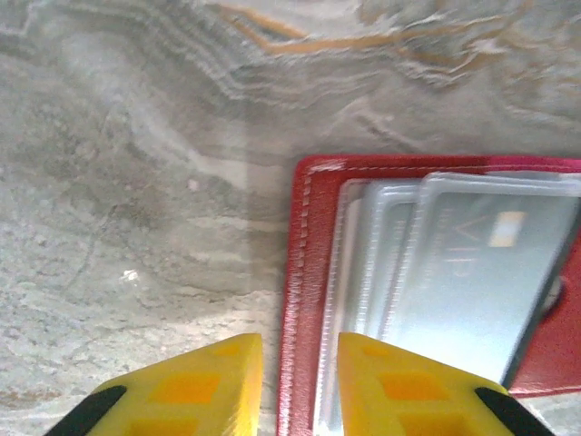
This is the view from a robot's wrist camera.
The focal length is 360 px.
Question: What forward distance along the approach axis separates the fingertips from the pale grey credit card at (488, 240)?
Answer: 2.9 centimetres

Question: Where do I need to move, side to side and up and down, to be pointing at the pale grey credit card at (488, 240)?
Answer: right: 5.9 centimetres, up: 1.8 centimetres

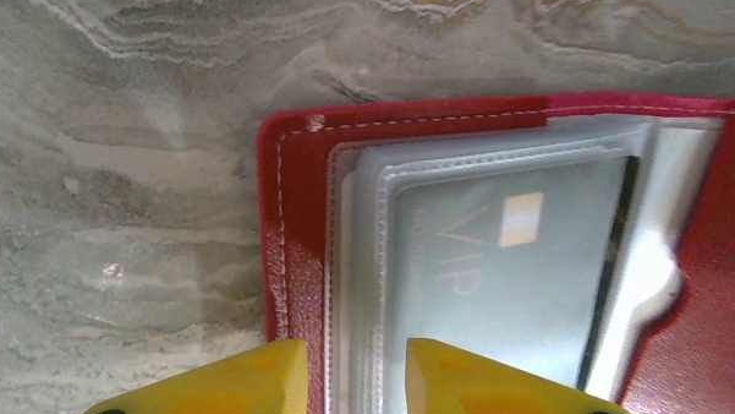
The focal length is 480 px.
Question: What forward distance along the approach axis separates the fingertips from the red cover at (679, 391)?
Answer: 2.8 centimetres

Question: Where do I need to move, side to side and up and down, to be pointing at the red cover?
Answer: right: 9.1 centimetres, down: 3.9 centimetres

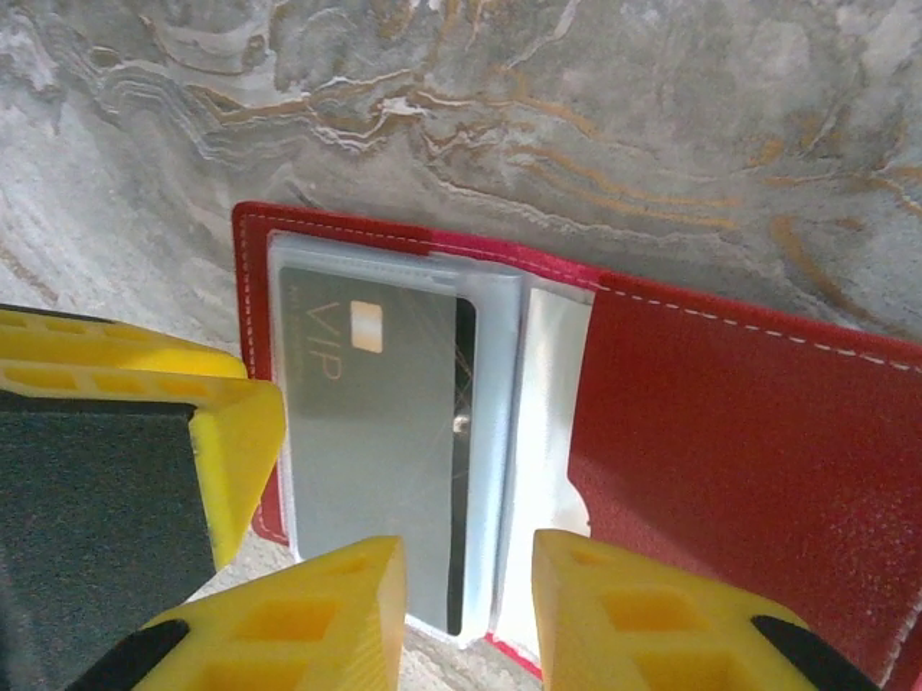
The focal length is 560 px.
Question: What forward distance along the approach axis separates the fingertips from the red card holder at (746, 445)?
Answer: 0.9 centimetres

Question: Where do I need to move, side to side and up and down, to be pointing at the thin credit card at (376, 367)?
Answer: left: 2.0 centimetres, up: 1.4 centimetres

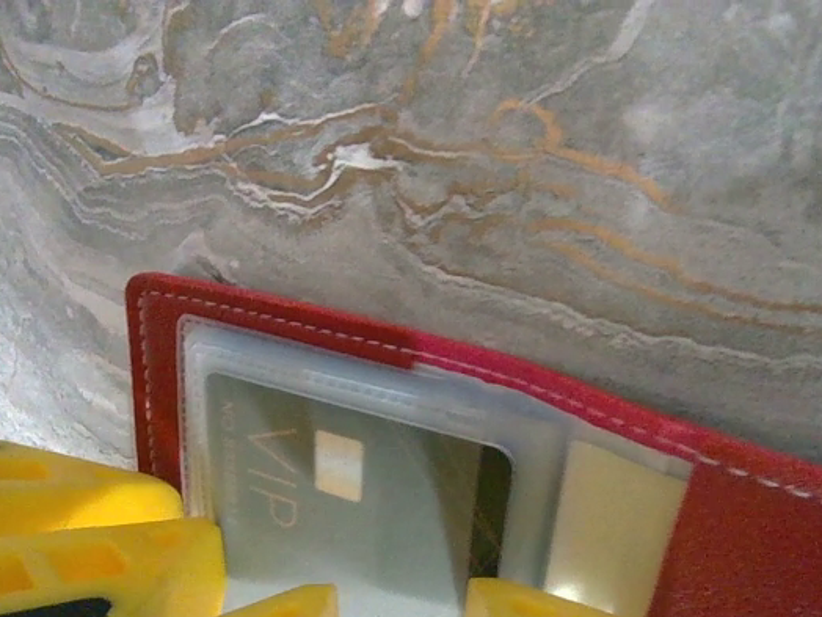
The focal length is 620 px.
Question: Where do I need to move, side to side and up and down, to be pointing at the red card holder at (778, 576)?
Answer: right: 4.5 centimetres, up: 1.8 centimetres

